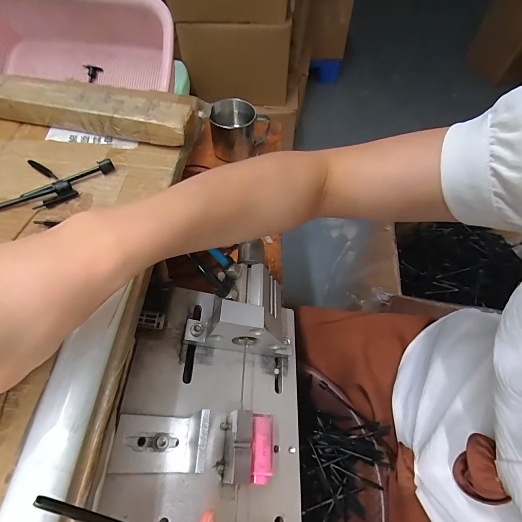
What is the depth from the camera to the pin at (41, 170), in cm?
25.9
